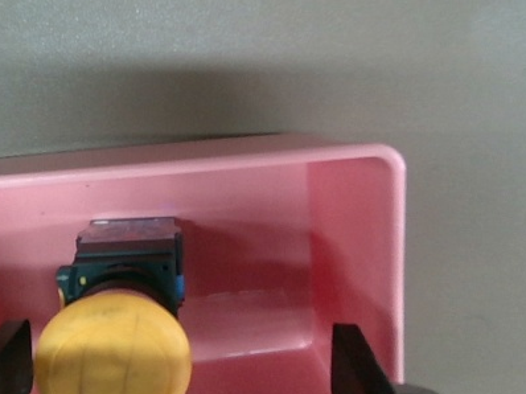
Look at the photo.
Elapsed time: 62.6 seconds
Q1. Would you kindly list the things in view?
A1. There is a pink open bin on a grey surface, a dark block-like object with a round yellow part, and two black gripper fingers at the lower edge.

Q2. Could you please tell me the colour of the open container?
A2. Pink.

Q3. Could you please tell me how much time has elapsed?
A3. 62.6 seconds.

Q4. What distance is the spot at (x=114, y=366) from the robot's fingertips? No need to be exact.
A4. It's 48mm.

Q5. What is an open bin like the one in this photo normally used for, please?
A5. Holding or storing things.

